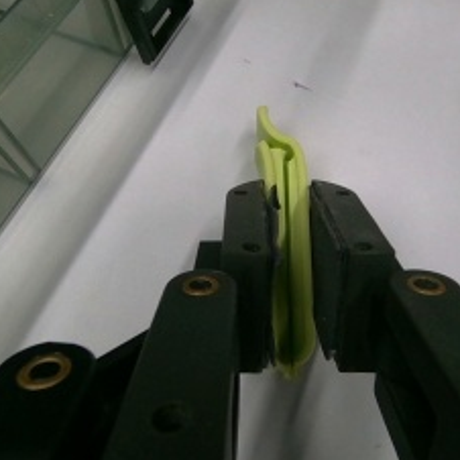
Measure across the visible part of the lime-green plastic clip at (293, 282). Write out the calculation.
True size ≈ 5.4 cm
Edges: (279, 133), (301, 366)
Size in the image = √((301 - 279)² + (366 - 133)²) = 234 px
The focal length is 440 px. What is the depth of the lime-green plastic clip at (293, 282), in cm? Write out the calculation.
Depth = focal length × true size / size in the image = 440 × 5.4 / 234 = 10.2 cm
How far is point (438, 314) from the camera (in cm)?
6.7
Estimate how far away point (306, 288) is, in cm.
9.4
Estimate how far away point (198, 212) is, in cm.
11.7
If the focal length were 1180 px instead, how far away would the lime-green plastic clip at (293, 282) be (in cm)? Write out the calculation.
Depth = focal length × true size / size in the image = 1180 × 5.4 / 234 = 27.2 cm
